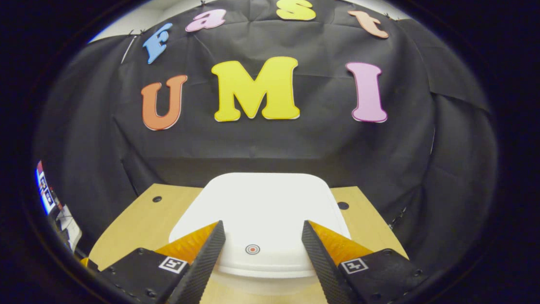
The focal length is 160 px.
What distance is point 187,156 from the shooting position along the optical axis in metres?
0.66

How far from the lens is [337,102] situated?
1.752 feet

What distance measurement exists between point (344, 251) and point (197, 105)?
712 mm

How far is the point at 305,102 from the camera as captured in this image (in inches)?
22.15

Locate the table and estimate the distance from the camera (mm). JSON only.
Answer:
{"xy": [157, 199], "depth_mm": 587}

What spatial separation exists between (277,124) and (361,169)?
0.45m

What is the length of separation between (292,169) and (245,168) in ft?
0.69

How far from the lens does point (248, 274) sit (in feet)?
0.32

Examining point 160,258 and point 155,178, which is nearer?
point 160,258

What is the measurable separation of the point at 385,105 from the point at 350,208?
1.703ft

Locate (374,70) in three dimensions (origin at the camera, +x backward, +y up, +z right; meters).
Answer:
(-0.440, 0.399, 0.436)

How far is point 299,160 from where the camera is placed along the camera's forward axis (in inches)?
25.06

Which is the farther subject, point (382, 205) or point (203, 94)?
point (382, 205)

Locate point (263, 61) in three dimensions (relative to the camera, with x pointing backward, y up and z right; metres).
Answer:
(-0.518, 0.415, -0.023)

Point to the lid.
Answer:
[264, 212]

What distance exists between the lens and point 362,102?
1.649 feet

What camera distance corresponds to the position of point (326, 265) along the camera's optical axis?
0.07 metres

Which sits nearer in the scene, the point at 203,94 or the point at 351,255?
the point at 351,255

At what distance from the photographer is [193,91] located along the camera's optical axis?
22.76 inches
